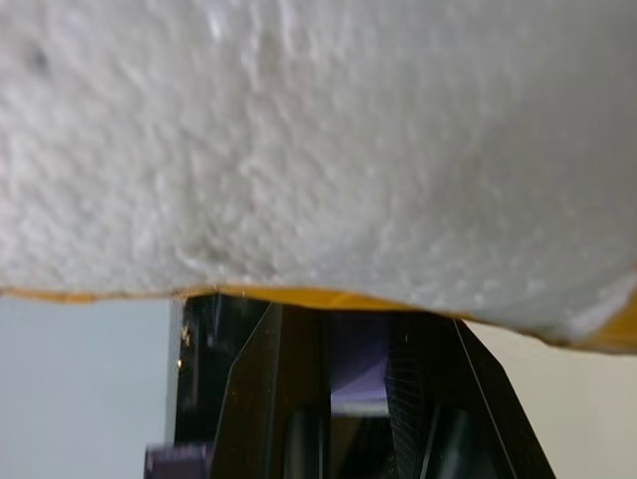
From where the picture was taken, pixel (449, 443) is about 0.06m away.
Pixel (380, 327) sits 0.07m from the camera.
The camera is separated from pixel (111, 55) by 0.04m.
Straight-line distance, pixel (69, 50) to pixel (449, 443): 0.07m.
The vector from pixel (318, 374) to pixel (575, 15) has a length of 0.06m.
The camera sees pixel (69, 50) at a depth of 0.04m.
